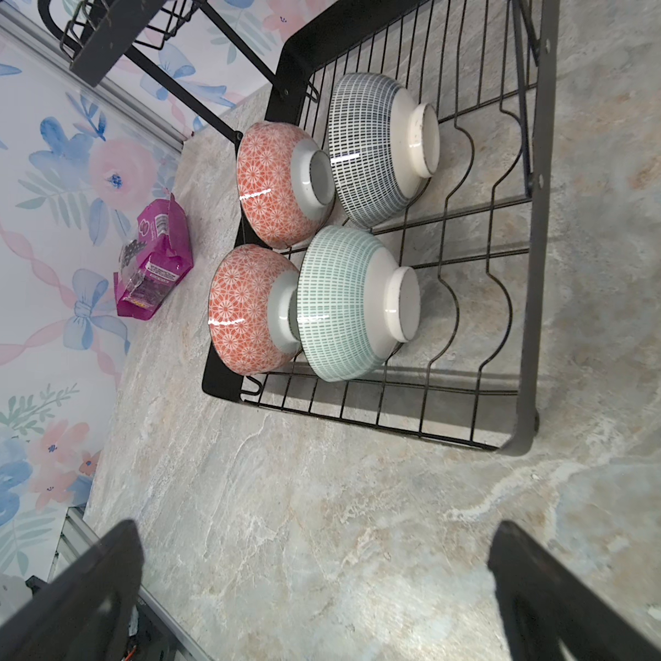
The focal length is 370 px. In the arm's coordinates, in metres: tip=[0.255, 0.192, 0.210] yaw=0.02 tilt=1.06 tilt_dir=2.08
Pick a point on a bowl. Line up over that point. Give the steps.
Bowl: at (356, 294)
Where the gripper would land: (523, 521)
Gap right in the picture ~ -0.053 m
Gap up in the picture ~ 0.127 m
Picture right, in the arm's axes = (cos(yaw), sin(yaw)) = (cos(0.02), sin(0.02)) = (1.000, 0.020)
Picture up, in the arm's axes = (-sin(yaw), cos(yaw)) = (-0.020, 1.000)
Move = gap right * picture right + gap up * picture up = -0.053 * (1.000, 0.020) + 0.127 * (-0.020, 1.000) = (-0.056, 0.126) m
New position = tip + move = (0.255, 0.192) + (-0.056, 0.126) = (0.199, 0.318) m
Length of the move = sqrt((-0.056)**2 + 0.126**2) = 0.138 m
Lined up to begin with (within 0.02 m)? 0.138 >= 0.02, so no
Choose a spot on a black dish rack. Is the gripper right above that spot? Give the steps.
Black dish rack: at (470, 53)
Where the gripper would land: (523, 521)
Gap right in the picture ~ 0.032 m (measured in the arm's xy plane; from this camera angle, the point appears left of the landing spot)
Gap up in the picture ~ 0.376 m
Picture right, in the arm's axes = (cos(yaw), sin(yaw)) = (cos(0.02), sin(0.02)) = (1.000, 0.020)
Picture up, in the arm's axes = (-sin(yaw), cos(yaw)) = (-0.020, 1.000)
Move = gap right * picture right + gap up * picture up = 0.032 * (1.000, 0.020) + 0.376 * (-0.020, 1.000) = (0.024, 0.377) m
New position = tip + move = (0.255, 0.192) + (0.024, 0.377) = (0.279, 0.569) m
Length of the move = sqrt(0.024**2 + 0.377**2) = 0.378 m
Lined up (within 0.02 m)? 0.378 >= 0.02, so no
